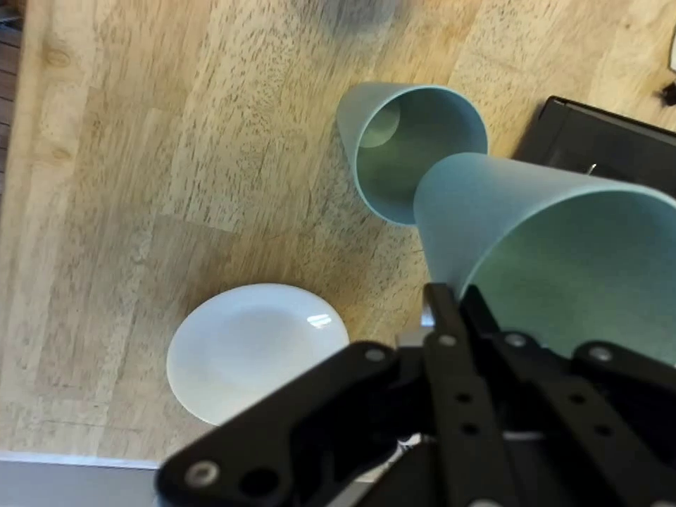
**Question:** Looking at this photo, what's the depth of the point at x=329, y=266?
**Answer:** ~48.6cm

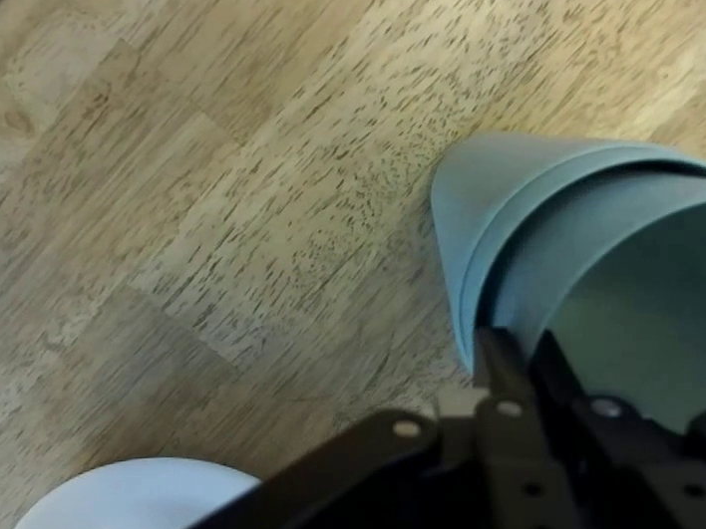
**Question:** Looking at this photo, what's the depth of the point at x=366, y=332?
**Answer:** ~34.6cm

